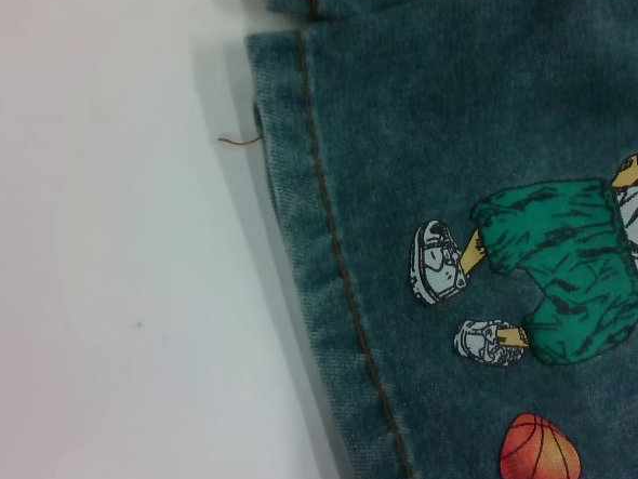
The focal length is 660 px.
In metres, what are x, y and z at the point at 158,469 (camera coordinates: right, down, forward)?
(-0.040, 0.058, 0.166)

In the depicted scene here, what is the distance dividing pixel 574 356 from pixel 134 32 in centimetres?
16.4

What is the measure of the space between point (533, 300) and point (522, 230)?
22 millimetres

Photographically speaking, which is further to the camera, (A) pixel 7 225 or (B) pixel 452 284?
(B) pixel 452 284

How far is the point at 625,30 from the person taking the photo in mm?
225

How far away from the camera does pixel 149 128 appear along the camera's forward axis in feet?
0.587

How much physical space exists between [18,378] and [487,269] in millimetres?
136

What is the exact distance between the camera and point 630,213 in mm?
231

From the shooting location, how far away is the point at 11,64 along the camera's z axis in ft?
0.557

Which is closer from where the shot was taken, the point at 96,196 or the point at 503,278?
the point at 96,196

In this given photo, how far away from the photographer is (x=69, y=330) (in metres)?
0.165

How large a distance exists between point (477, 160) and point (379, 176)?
0.036m

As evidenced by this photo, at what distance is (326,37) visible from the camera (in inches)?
7.62

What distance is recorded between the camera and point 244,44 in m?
0.192

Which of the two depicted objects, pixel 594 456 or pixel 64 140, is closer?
pixel 64 140

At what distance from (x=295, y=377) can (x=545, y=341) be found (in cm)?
8.2

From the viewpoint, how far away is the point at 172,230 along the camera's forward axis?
177 millimetres

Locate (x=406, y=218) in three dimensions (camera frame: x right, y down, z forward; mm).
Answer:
(26, -6, 199)

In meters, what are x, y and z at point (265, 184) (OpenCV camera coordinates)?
(-0.015, -0.016, 0.188)

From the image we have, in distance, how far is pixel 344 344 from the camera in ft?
0.614
